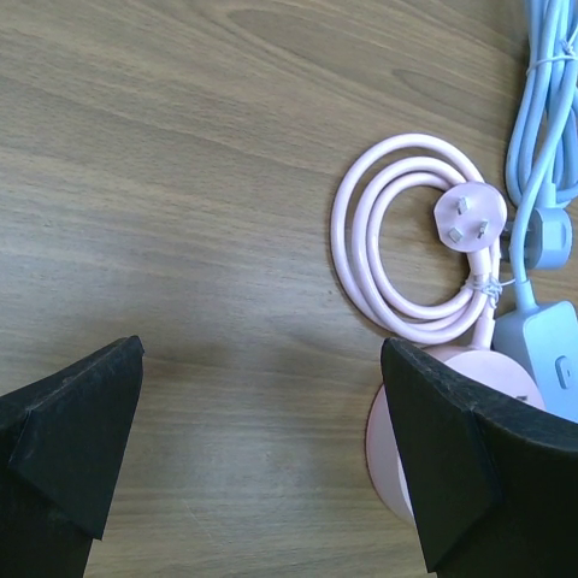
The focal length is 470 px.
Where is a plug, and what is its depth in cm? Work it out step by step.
Pixel: (471, 211)
Opposite edges: (437, 225), (506, 208)
Span in the image = sqrt((506 - 437)^2 + (225 - 208)^2) = 71 px
Actual span: about 3.5 cm
Depth = focal length * actual span / span in the image = 470 * 3.5 / 71 = 23.2 cm
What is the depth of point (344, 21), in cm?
25.0
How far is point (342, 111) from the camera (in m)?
0.25
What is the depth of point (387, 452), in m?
0.23
